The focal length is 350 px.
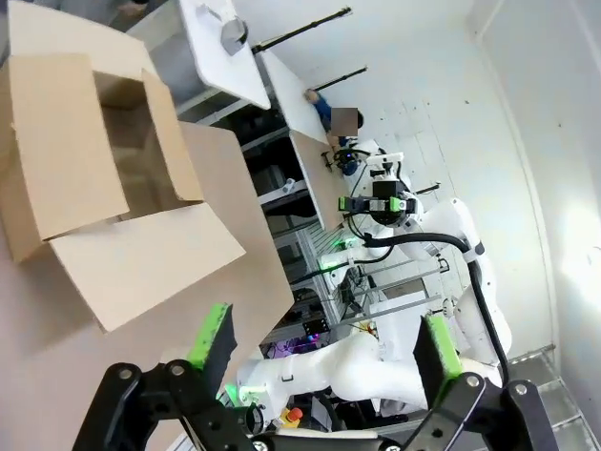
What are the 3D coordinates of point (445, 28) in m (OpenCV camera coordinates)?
(1.455, -1.989, 2.875)

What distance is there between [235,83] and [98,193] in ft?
3.32

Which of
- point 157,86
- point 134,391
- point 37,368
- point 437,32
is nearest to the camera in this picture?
point 134,391

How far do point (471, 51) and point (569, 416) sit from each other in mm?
3608

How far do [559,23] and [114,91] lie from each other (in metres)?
2.44

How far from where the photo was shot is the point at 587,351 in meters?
2.13

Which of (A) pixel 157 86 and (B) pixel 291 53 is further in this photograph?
(B) pixel 291 53

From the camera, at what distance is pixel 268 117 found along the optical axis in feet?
9.58

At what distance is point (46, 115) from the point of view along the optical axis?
0.32 metres

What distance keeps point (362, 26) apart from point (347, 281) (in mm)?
2281

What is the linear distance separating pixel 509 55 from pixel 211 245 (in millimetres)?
3076

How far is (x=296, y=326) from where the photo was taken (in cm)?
208.4

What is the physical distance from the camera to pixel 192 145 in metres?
0.84

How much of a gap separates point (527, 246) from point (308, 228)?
2388mm

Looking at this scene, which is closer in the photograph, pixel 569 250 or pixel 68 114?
pixel 68 114

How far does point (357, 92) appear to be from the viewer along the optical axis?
10.662 feet

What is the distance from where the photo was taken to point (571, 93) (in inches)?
66.30

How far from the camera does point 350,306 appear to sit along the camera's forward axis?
218.0 centimetres

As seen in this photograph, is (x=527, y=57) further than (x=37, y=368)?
Yes

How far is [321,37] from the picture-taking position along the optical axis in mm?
2861

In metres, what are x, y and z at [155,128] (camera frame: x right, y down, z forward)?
(-0.226, -0.153, 0.496)

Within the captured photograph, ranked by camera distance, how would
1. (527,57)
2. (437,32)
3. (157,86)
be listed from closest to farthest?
(157,86) → (527,57) → (437,32)

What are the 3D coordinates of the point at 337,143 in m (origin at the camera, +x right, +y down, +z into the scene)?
(0.291, -0.652, 2.694)
